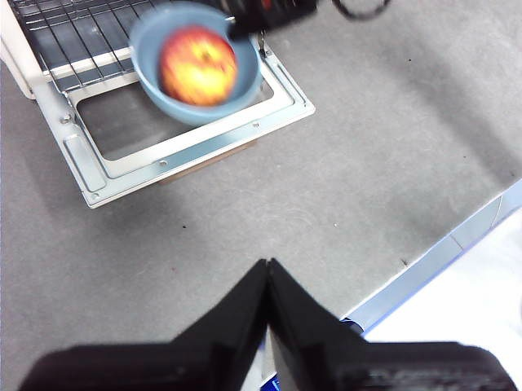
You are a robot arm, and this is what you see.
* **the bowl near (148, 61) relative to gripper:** left 13.0 cm; up 6.7 cm; forward 32.4 cm
